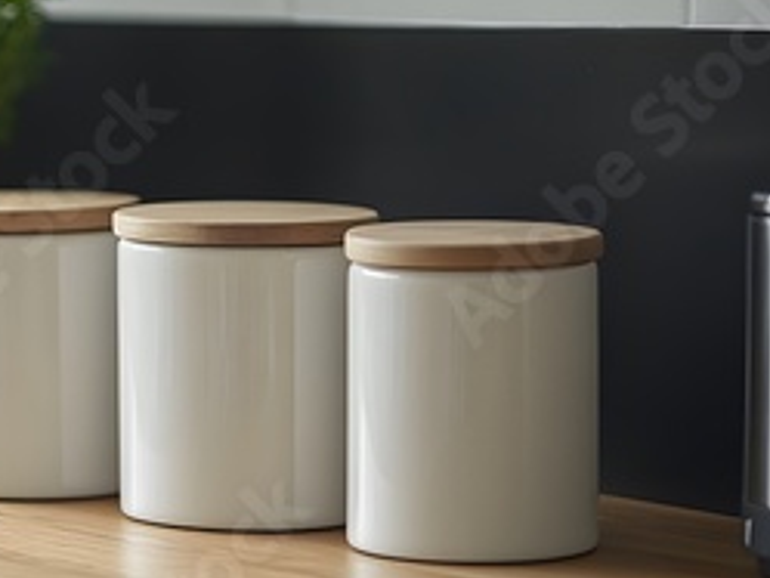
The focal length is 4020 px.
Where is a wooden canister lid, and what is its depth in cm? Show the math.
Location: (239, 224)
Opposite edges: (115, 224), (375, 217)
Apparent size = √((375 − 115)² + (224 − 217)²) = 260 px
Real size ≈ 10.8 cm
Distance = focal length × real size ÷ apparent size = 4020 × 10.8 ÷ 260 = 167.0 cm
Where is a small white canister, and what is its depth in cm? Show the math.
Location: (474, 391)
Opposite edges: (474, 221), (474, 561)
Apparent size = 561 − 221 = 340 px
Real size ≈ 13.6 cm
Distance = focal length × real size ÷ apparent size = 4020 × 13.6 ÷ 340 = 160.8 cm
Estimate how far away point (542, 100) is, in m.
1.755
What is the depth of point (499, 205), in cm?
177.6
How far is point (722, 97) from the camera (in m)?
1.684
